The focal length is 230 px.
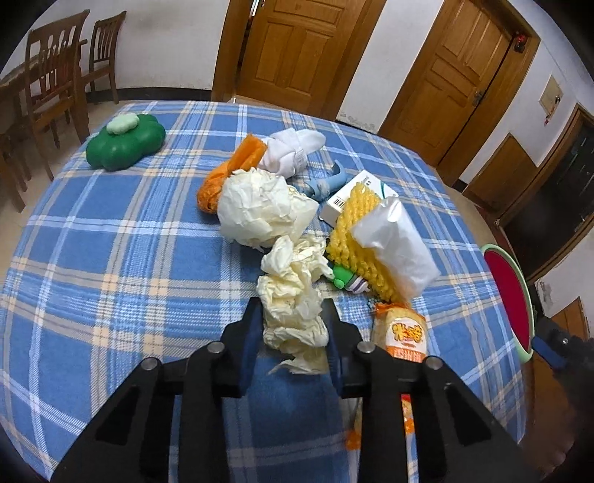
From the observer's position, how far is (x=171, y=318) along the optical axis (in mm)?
117

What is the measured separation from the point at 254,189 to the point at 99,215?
14.3cm

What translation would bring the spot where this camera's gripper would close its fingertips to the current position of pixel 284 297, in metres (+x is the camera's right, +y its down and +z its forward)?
(-0.004, -0.009, -0.019)

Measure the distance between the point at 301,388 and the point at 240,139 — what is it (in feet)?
0.831

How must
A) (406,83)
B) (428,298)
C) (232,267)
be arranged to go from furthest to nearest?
(406,83) → (428,298) → (232,267)

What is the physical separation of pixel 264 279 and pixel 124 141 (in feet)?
0.644

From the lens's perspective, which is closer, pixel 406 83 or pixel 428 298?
pixel 428 298

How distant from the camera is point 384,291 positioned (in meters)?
0.147

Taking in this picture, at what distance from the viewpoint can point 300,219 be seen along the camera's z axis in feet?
0.399

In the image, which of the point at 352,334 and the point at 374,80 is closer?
the point at 352,334

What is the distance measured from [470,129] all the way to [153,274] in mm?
2481

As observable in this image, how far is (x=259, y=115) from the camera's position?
298 millimetres

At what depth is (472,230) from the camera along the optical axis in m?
1.488

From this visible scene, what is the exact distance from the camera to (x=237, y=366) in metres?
0.070

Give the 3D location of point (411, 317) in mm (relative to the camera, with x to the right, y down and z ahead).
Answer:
(80, 49, 136)

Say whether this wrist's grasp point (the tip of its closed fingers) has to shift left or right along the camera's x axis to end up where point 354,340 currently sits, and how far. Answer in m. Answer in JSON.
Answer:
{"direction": "right", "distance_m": 0.024}

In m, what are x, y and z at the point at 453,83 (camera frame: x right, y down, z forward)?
(1.380, -1.408, 1.225)

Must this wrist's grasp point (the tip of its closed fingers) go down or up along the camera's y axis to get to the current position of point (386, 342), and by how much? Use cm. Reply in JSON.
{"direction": "down", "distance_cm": 2.5}

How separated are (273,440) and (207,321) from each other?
7.9 centimetres

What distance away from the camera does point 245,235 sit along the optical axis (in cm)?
11.6

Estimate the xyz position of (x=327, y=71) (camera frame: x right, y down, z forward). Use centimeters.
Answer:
(25.6, -135.9, 138.4)

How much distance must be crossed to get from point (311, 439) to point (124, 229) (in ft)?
0.626

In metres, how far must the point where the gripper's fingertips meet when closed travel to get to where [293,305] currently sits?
0.022

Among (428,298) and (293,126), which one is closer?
(428,298)

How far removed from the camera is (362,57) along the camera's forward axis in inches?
43.32

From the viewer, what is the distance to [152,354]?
0.331ft

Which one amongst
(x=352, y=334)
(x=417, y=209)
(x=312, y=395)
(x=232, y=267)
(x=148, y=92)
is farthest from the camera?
(x=148, y=92)
